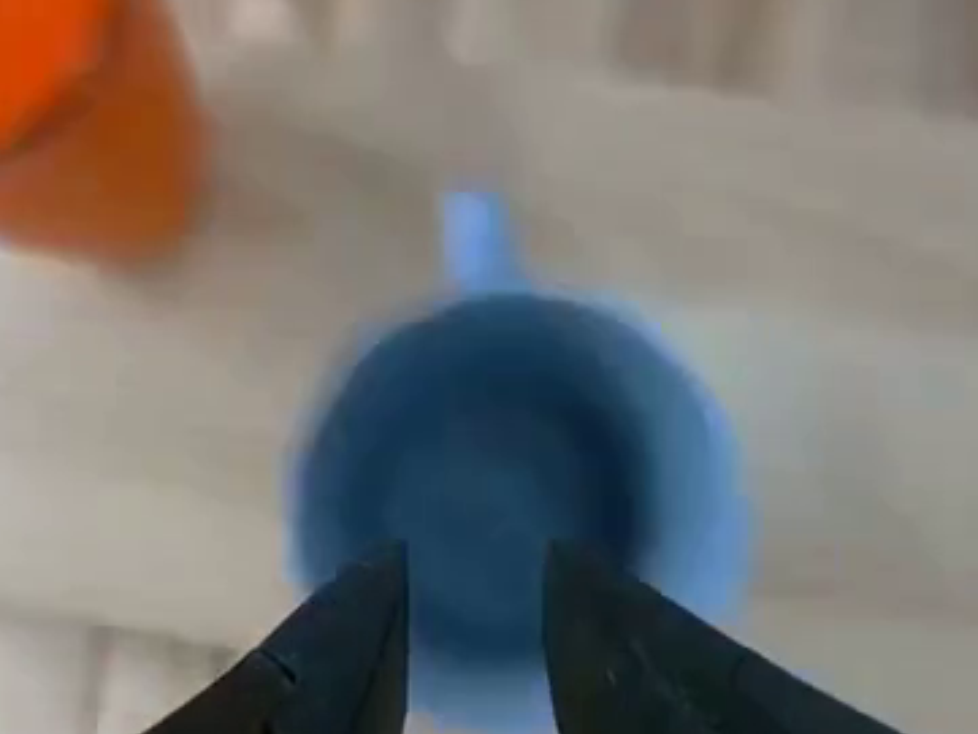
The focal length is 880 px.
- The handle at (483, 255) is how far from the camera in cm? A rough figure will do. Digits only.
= 28
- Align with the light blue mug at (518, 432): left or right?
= right
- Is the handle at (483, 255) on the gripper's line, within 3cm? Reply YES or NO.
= YES
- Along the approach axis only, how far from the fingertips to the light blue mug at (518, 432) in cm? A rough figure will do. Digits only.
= 7
